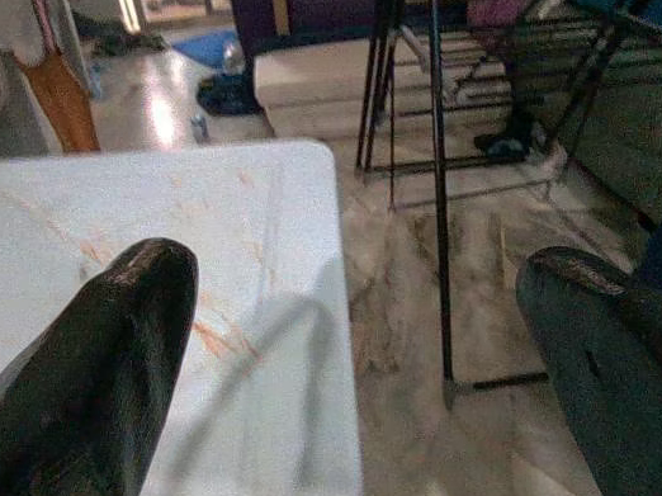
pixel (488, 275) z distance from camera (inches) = 49.9
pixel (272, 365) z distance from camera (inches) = 7.1
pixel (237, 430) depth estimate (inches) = 6.3
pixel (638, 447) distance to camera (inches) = 2.7
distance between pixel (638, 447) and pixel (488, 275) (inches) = 49.1
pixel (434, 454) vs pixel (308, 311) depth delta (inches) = 27.8
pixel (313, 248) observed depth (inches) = 9.0
